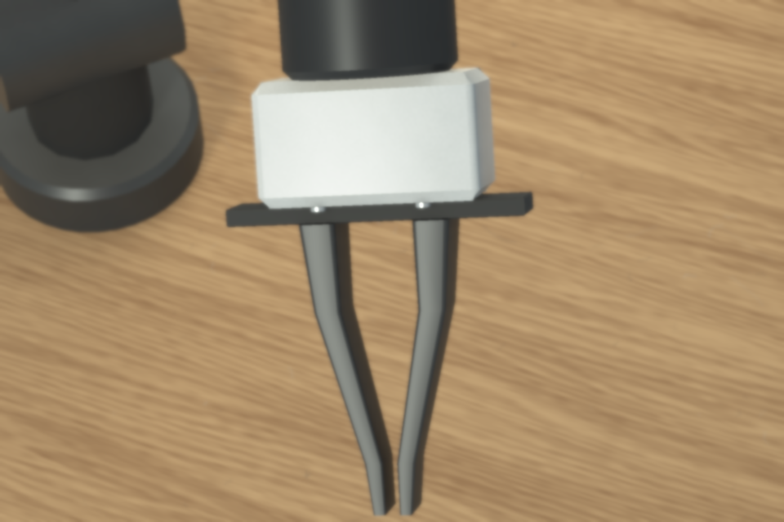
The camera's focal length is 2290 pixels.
I'm checking: the surface at 137,200 further than 0.62 m from the camera? yes
Give the depth of the surface at 158,14 relative to the camera. 1.080 m
Give me the direct distance from the surface at 572,282 to the surface at 40,117. 0.276 m
what is distance of the surface at 572,282 to the camera 1.141 m
From the camera, how far is the surface at 442,437? 1.091 m
